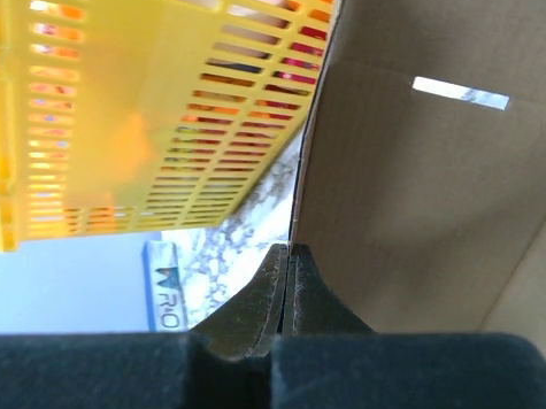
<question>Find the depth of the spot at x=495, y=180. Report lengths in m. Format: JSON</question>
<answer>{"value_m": 0.169}</answer>
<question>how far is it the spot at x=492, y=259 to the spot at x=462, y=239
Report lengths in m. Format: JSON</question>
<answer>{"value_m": 0.020}</answer>
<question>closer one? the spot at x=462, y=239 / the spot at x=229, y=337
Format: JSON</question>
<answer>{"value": "spot at x=229, y=337"}</answer>
